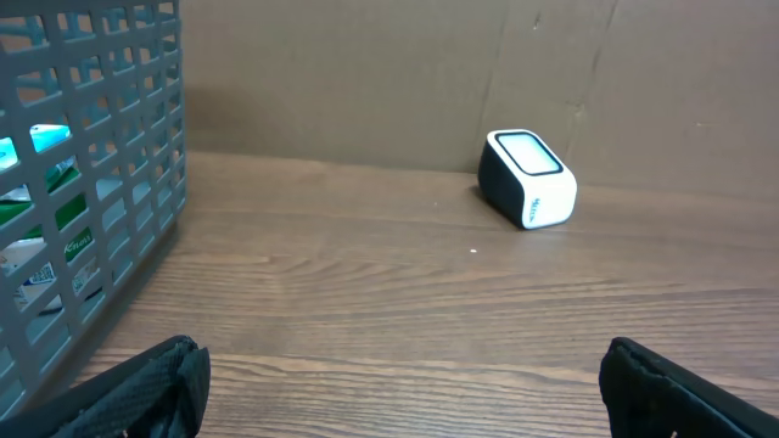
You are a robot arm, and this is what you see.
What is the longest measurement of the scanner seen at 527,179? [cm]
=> Probably 14.6 cm.
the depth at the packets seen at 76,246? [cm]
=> Its depth is about 23.3 cm.
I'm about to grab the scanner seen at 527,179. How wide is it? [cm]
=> Close to 10.2 cm.
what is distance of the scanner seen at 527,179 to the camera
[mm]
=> I'd say 475 mm.
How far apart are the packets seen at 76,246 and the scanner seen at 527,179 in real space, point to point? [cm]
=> It's about 43.2 cm.
